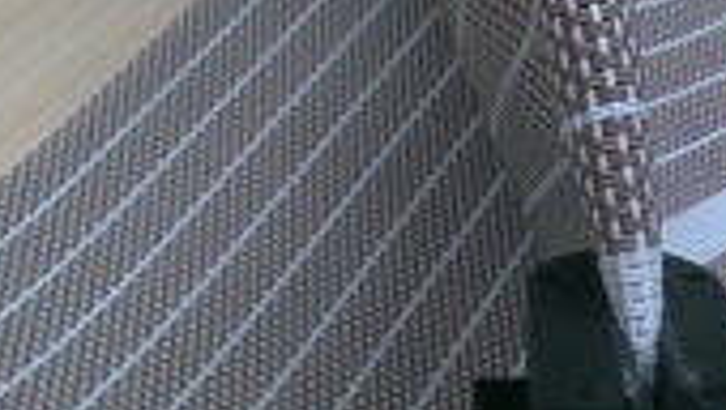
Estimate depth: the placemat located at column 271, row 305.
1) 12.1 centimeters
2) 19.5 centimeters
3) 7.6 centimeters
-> 2
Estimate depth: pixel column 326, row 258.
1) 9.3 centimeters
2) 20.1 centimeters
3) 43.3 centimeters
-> 2
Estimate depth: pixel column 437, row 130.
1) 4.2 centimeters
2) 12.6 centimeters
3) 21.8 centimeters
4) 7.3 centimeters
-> 3
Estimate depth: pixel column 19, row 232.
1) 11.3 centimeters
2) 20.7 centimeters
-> 2
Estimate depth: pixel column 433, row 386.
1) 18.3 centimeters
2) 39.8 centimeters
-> 1
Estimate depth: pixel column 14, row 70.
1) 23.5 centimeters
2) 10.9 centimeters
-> 1
